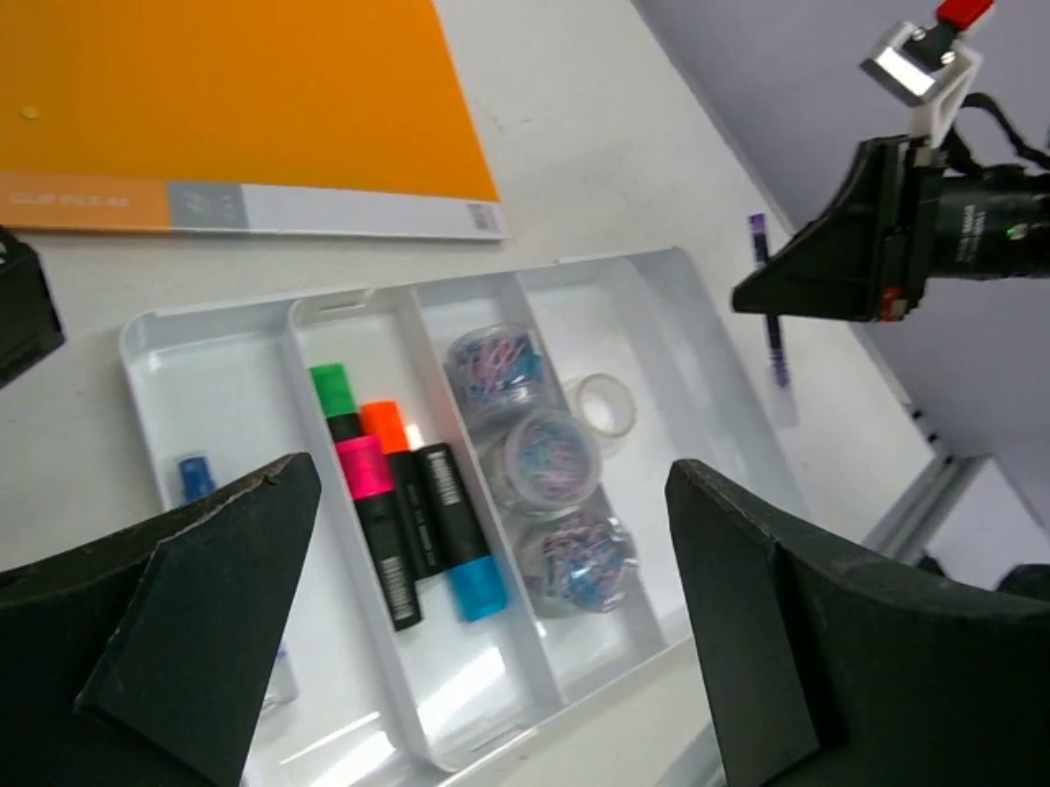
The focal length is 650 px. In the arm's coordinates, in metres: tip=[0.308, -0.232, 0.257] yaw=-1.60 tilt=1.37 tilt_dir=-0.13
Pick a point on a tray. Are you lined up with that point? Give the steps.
Tray: pixel (410, 705)
Going straight down, the gripper lands at: (302, 606)
Error right in the picture ≈ 0.055 m
Error up in the picture ≈ -0.046 m
Picture right, in the arm's axes = (cos(yaw), sin(yaw)) = (cos(-1.60), sin(-1.60)) = (-0.029, -1.000)
Picture up, in the arm's axes = (-sin(yaw), cos(yaw)) = (1.000, -0.029)
Move = error right · picture right + error up · picture up = 0.055 · (-0.029, -1.000) + (-0.046) · (1.000, -0.029) = (-0.048, -0.054) m
Goal = tip + move = (0.308, -0.232) + (-0.048, -0.054) = (0.260, -0.286) m
Length of the move = √((-0.048)² + (-0.054)²) = 0.072 m
Lined up (within 0.02 m)? 0.072 ≥ 0.02, so no
